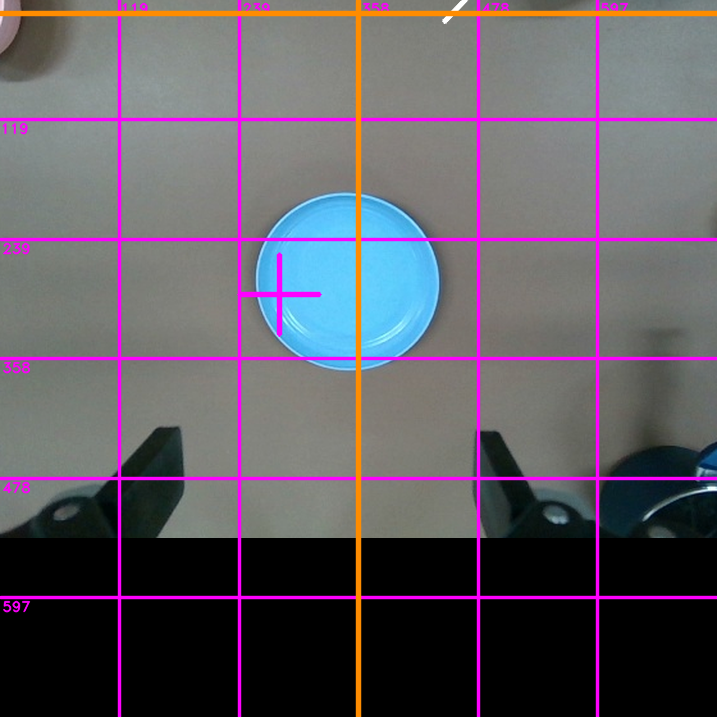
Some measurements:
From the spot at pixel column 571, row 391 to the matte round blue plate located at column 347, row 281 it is 29.5 centimetres.
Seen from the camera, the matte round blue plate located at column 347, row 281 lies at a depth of 55.6 centimetres.
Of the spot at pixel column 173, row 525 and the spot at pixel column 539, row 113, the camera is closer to the spot at pixel column 539, row 113.
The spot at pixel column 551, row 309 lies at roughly 55.8 centimetres from the camera.
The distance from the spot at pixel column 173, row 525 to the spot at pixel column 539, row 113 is 67.6 centimetres.
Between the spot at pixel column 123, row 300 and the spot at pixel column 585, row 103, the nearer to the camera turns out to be the spot at pixel column 585, row 103.
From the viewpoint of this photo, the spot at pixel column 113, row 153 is 54.4 centimetres away.
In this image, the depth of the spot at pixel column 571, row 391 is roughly 58.0 centimetres.
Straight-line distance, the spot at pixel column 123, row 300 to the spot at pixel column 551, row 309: 49.5 centimetres.
